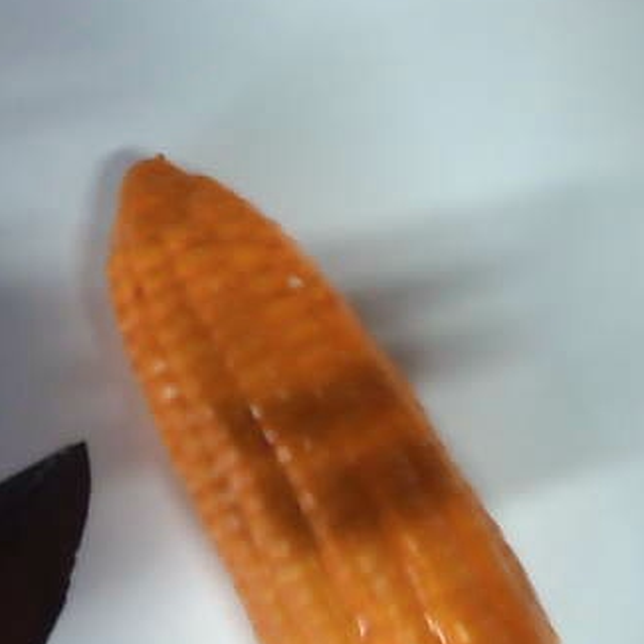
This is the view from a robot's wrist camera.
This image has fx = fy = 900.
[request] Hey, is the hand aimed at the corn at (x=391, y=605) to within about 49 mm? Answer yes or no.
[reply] yes
